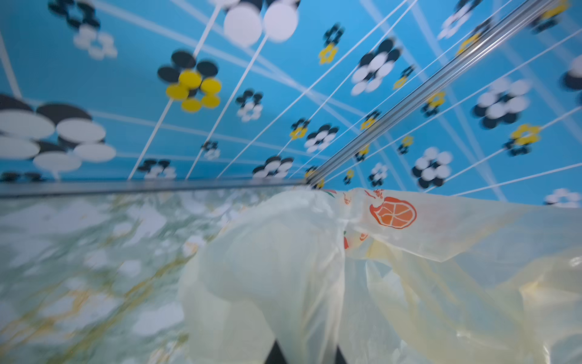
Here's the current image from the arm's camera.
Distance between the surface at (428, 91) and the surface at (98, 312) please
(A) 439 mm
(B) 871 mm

B

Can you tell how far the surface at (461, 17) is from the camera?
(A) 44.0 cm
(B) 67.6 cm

A

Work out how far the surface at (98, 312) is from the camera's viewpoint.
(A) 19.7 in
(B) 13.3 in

B

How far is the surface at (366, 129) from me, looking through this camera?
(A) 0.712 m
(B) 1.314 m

A

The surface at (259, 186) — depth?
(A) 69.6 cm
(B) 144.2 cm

A

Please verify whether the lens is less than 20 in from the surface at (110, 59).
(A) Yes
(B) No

A

